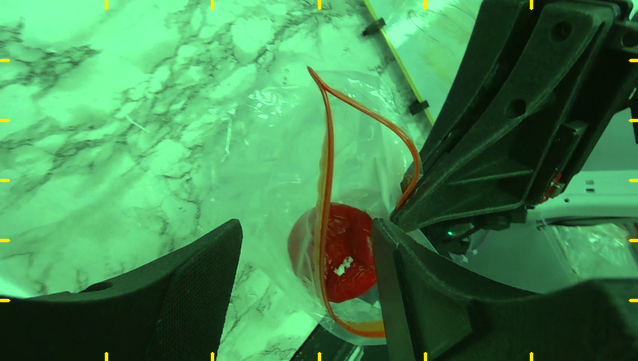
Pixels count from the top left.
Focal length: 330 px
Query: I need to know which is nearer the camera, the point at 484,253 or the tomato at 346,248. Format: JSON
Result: {"result": "tomato at 346,248"}
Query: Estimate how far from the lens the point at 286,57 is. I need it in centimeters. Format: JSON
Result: {"result_cm": 43.4}
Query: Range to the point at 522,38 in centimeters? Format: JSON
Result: {"result_cm": 15.1}
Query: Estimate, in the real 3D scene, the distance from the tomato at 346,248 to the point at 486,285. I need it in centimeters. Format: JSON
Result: {"result_cm": 10.7}
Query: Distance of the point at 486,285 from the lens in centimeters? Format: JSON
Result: {"result_cm": 7.3}
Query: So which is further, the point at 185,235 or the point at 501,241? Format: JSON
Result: {"result": "point at 501,241"}
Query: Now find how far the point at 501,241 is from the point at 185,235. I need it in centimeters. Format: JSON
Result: {"result_cm": 59.4}
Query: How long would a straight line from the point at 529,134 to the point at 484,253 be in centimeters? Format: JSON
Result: {"result_cm": 51.3}
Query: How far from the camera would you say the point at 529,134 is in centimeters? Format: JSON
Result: {"result_cm": 16.2}
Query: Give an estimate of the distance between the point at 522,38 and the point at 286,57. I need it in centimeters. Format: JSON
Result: {"result_cm": 33.2}
